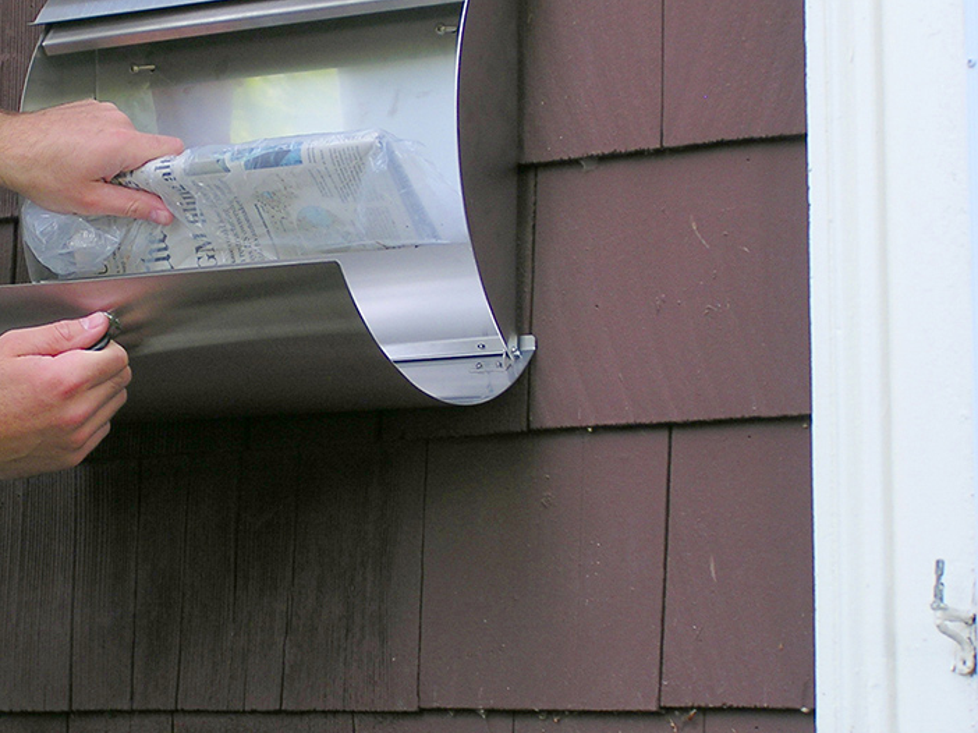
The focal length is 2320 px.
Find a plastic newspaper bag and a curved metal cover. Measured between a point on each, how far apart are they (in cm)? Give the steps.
Plastic newspaper bag: at (257, 208), depth ≈ 186.4 cm
Curved metal cover: at (174, 339), depth ≈ 181.1 cm
Gap in the image plane ≈ 12.3 cm
Depth gap = 186.4 - 181.1 = 5.3 cm
Total distance = sqrt(gap in the image plane^2 + depth gap^2) = sqrt(12.3^2 + 5.3^2) = 13.4 cm
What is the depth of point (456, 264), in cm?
190.9
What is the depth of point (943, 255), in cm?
168.8
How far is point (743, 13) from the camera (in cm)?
188.1
